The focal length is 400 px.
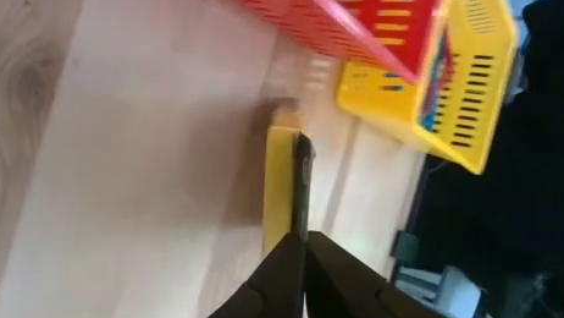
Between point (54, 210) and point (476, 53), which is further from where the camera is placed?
point (476, 53)

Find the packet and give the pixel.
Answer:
(283, 190)

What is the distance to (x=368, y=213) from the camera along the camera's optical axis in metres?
0.31

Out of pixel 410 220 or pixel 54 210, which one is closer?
pixel 54 210

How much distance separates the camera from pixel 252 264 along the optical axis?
0.21 metres

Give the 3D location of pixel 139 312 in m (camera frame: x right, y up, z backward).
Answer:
(-0.060, -0.065, -0.162)

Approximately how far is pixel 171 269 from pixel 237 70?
0.09 metres

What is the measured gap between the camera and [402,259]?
367 millimetres

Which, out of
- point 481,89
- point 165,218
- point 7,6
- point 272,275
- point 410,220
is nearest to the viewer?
point 272,275

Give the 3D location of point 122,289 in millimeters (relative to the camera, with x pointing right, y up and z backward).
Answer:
(-64, -52, -154)

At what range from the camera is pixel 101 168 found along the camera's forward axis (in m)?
0.14

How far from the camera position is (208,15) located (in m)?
0.16

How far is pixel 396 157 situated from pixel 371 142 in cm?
5.0

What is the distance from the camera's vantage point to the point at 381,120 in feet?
0.77

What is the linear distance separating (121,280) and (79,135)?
6.1 cm

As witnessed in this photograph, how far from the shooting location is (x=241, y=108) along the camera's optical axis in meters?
0.19

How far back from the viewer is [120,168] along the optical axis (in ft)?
0.48

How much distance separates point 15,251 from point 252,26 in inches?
5.13
